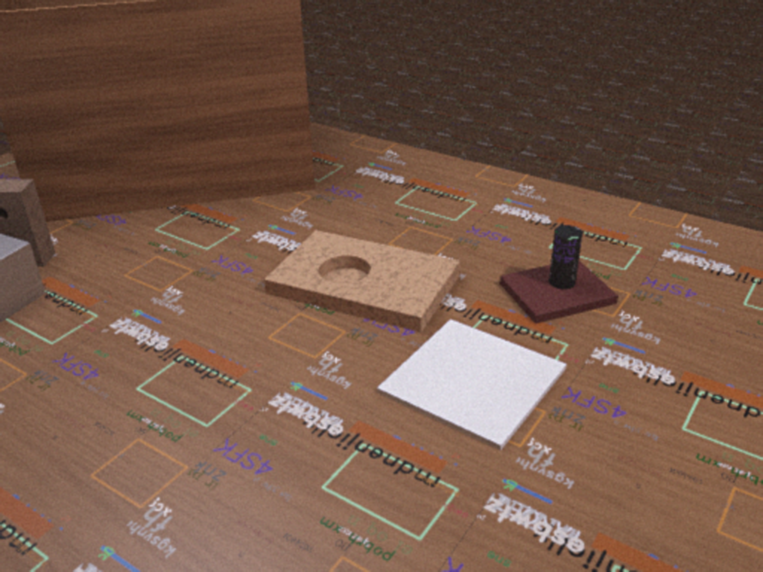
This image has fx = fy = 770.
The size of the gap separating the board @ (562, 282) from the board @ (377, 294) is 3.3 cm.
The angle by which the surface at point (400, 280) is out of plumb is 90°.
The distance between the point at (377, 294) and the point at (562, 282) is 13.9 cm.
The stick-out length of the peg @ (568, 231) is 4.4 cm.
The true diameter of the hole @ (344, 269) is 4.1 cm.
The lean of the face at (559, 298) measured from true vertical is 90°.
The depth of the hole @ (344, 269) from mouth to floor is 1.2 cm.
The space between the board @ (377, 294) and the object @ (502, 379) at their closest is 1.3 cm.
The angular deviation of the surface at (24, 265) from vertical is 0°.
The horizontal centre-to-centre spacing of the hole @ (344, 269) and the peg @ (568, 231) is 16.8 cm.
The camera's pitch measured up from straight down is 56°.
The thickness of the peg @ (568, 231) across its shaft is 2.1 cm.
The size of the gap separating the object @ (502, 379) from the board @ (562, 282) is 3.5 cm.
